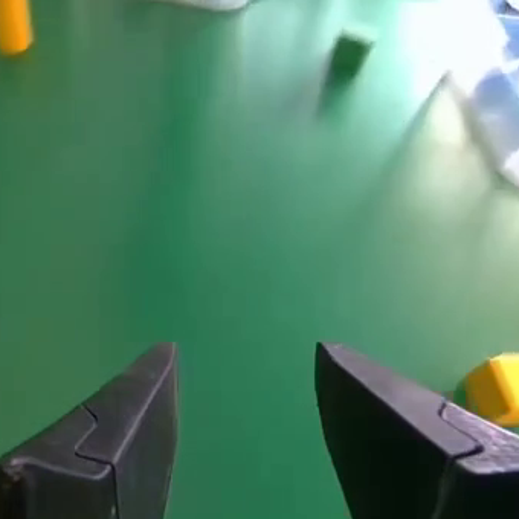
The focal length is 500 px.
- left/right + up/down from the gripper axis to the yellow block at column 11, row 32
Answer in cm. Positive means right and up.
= [-17.1, 10.0]
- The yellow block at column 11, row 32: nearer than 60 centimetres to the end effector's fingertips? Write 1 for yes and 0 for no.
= 1
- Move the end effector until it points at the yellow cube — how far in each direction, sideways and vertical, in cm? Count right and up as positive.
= [15.0, -9.4]
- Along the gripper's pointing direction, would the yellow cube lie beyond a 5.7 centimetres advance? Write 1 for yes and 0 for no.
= 1
